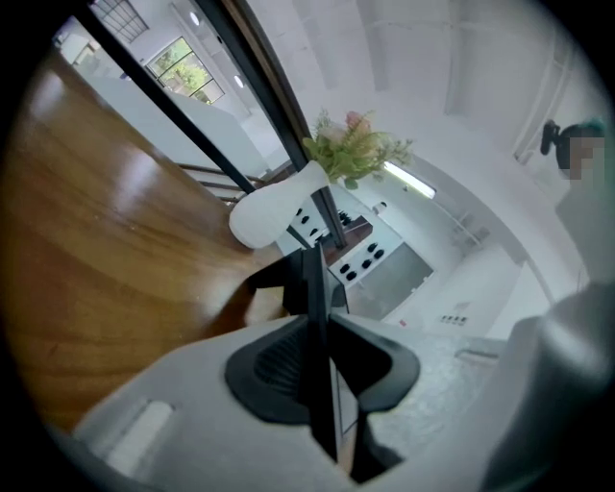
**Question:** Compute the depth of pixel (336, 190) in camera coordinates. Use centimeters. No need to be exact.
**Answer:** Around 412 centimeters.

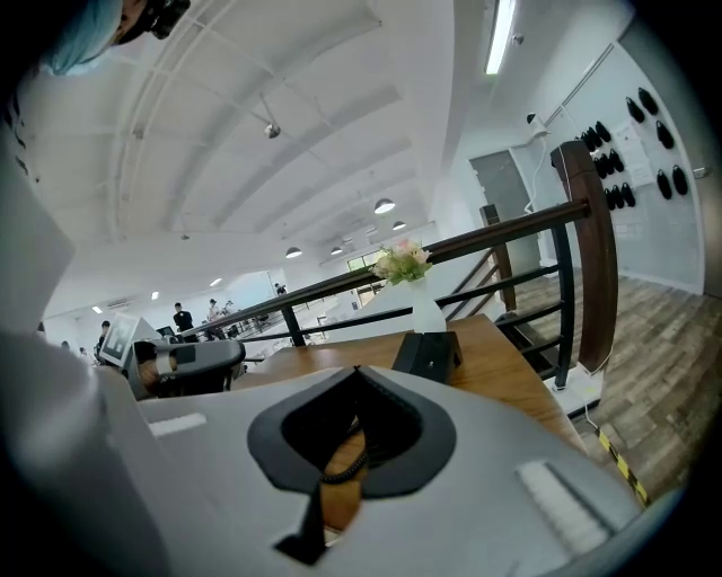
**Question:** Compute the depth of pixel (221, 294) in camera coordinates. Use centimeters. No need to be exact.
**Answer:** Around 495 centimeters.

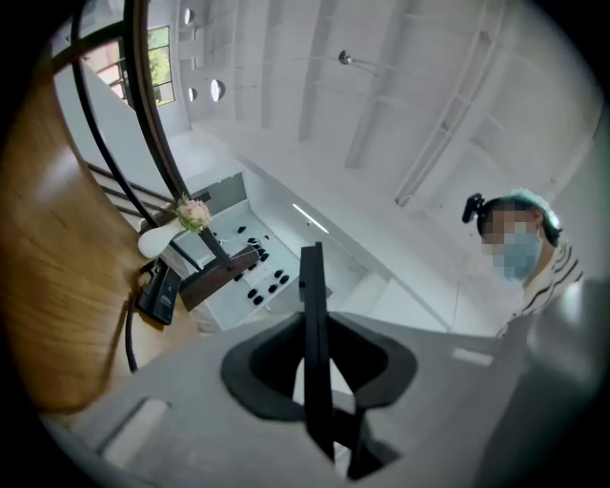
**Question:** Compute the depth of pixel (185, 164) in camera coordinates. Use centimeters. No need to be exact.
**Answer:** Around 267 centimeters.

